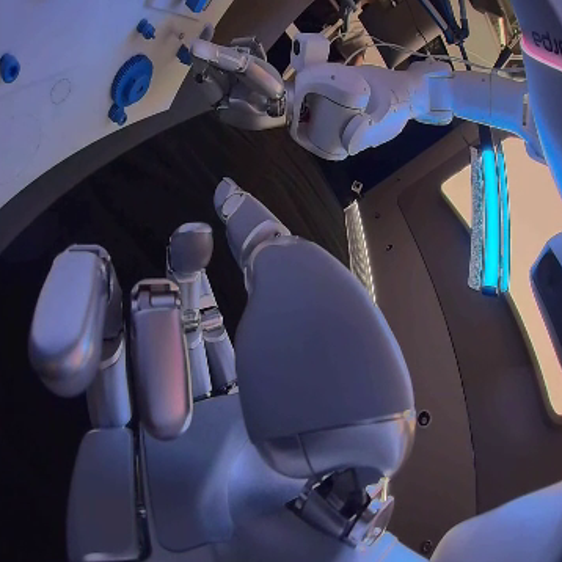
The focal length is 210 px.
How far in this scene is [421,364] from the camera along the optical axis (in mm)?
1284

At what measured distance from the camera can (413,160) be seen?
2.282 m

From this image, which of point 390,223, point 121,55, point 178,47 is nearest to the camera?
point 121,55

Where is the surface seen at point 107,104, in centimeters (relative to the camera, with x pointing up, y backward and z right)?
(17.6, -16.4, -20.7)

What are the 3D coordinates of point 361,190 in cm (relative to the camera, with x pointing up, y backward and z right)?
(93.5, -261.9, 109.0)

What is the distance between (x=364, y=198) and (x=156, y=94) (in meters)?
2.797

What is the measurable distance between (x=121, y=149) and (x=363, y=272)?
83.69 inches

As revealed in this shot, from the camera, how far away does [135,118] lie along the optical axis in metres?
0.246

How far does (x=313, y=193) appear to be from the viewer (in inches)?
83.50

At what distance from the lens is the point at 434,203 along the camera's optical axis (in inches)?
71.21

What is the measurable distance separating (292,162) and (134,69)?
6.501 feet

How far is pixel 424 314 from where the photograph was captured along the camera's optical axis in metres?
1.441

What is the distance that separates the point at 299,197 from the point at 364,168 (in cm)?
128.0

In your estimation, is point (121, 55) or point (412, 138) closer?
point (121, 55)

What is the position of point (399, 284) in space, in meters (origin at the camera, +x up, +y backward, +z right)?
(-0.034, -1.724, 1.043)

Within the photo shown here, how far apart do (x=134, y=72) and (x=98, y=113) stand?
0.062 m

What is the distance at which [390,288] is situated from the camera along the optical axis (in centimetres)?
177.7

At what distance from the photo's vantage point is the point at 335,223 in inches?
93.51

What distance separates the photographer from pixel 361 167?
2494 millimetres

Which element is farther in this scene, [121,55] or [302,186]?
[302,186]

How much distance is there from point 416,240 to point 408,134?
1273mm

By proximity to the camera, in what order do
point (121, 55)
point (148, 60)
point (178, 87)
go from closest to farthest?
1. point (121, 55)
2. point (148, 60)
3. point (178, 87)

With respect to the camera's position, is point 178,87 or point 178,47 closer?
point 178,47
